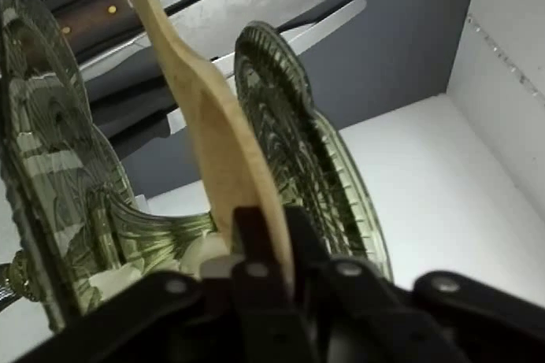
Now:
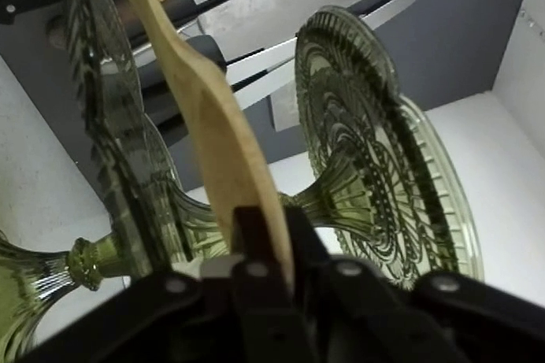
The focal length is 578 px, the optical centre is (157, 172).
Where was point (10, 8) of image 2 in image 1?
out of view
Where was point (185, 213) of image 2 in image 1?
[123, 224]
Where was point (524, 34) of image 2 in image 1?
[472, 39]
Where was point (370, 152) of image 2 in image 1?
[297, 161]
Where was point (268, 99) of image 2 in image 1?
hidden
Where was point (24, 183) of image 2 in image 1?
out of view
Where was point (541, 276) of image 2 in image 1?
[492, 273]
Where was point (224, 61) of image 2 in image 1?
hidden
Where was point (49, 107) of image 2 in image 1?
hidden
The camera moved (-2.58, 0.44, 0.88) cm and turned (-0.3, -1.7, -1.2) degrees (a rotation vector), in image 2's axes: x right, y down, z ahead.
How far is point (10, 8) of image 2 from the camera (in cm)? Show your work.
In image 1: out of view, so can't triangulate
Depth ≈ 49.0 cm
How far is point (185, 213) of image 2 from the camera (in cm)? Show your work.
In image 1: (123, 224)
Lens distortion: small
Corrected for the turn = (123, 224) rotated by (0.3, 1.7, 1.2) degrees = (139, 220)
Parallax in x = 139 - 185 = -46 px
Pixels from centre = 139 - 157 = -18 px
Depth = (focal length × move right - pixels from centre × move ahead) / parallax = (578 × (-2.58) - (-18) × 0.88) / (-46) = (-1491.24 - (-15.84)) / (-46) = -1475.4 / (-46) = 32.1 cm
